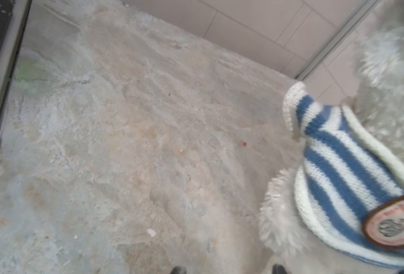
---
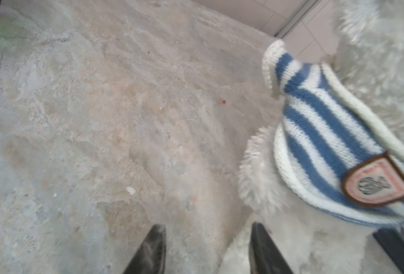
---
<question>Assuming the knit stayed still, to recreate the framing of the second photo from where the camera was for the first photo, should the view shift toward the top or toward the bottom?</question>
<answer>toward the bottom</answer>
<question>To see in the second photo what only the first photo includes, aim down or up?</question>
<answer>up</answer>
